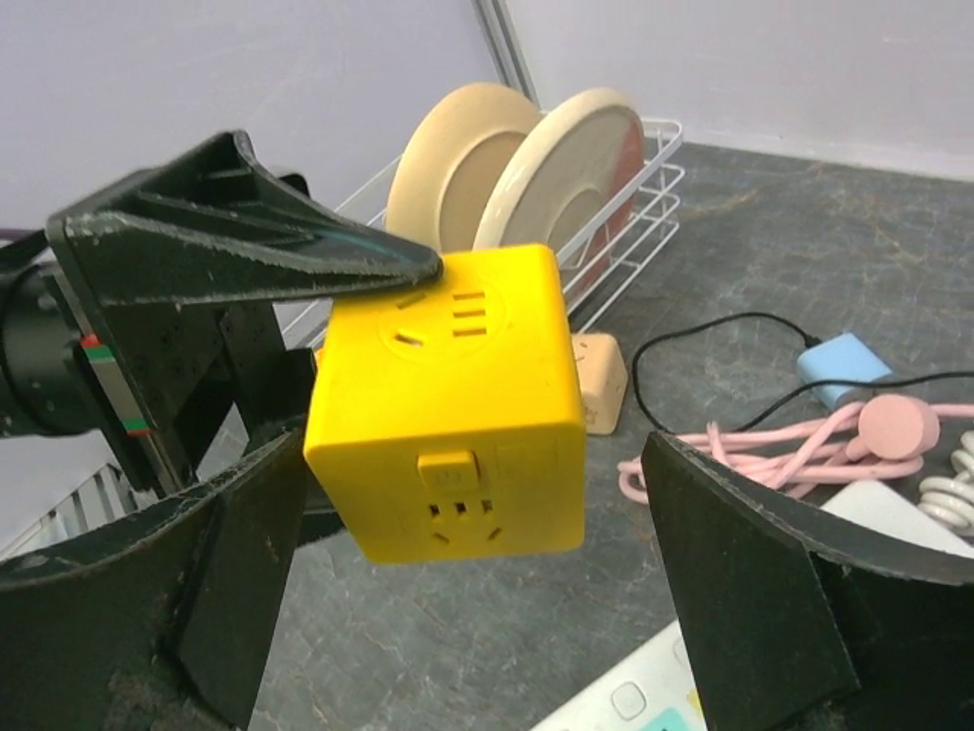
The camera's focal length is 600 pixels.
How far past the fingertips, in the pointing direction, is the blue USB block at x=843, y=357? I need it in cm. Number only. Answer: 17.8
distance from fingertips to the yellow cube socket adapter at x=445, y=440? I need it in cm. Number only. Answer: 3.0
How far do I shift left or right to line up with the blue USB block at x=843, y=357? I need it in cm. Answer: 24.3 to the right
